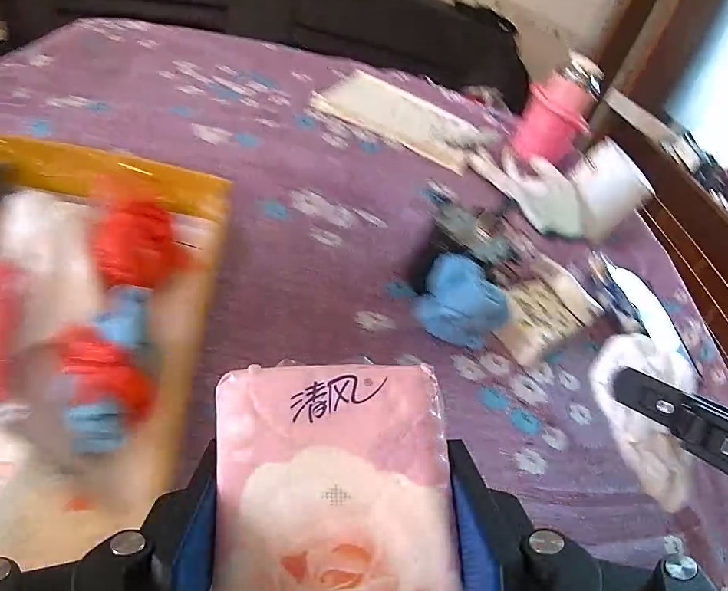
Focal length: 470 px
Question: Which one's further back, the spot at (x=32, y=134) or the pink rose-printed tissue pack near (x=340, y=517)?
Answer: The spot at (x=32, y=134)

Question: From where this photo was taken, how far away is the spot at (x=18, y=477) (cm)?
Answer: About 12.8 centimetres

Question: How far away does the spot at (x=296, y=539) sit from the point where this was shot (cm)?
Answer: About 8.8 centimetres

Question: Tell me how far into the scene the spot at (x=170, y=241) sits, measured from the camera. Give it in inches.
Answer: About 9.6 inches

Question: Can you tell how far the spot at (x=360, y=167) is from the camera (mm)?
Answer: About 442 millimetres

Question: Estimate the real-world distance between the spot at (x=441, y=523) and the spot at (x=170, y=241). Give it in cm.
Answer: About 21.1 centimetres

